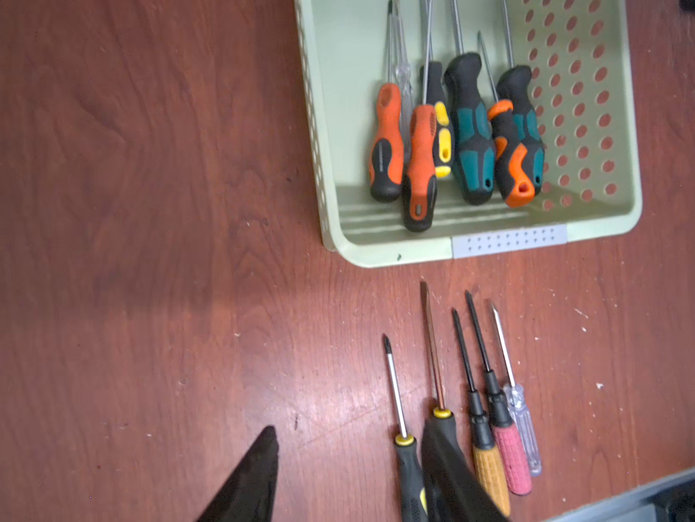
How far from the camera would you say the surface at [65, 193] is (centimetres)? Roughly 19.4 cm from the viewpoint.
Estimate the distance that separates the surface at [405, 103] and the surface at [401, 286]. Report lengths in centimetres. ~14.0 cm
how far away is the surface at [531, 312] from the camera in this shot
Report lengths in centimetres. That's 26.6 cm.
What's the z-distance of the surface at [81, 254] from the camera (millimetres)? The surface at [81, 254] sits about 194 mm away.
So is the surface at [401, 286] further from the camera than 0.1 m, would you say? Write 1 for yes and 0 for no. 1
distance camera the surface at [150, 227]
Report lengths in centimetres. About 20.3 cm.
